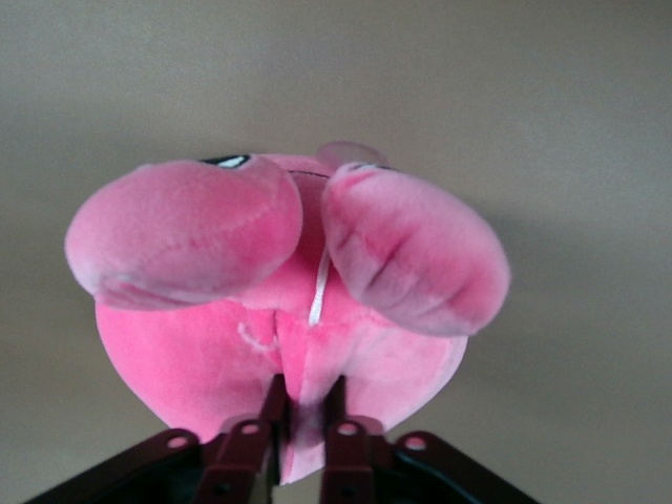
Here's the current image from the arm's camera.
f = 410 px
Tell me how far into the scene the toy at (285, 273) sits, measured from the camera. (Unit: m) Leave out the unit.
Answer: 0.145
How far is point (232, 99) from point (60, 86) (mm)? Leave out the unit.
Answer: 102
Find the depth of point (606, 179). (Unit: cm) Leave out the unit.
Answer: 25.8
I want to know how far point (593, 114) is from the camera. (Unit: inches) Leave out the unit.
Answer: 9.7
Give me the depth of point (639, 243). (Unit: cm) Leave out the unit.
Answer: 27.0
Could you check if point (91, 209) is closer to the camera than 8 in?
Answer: Yes
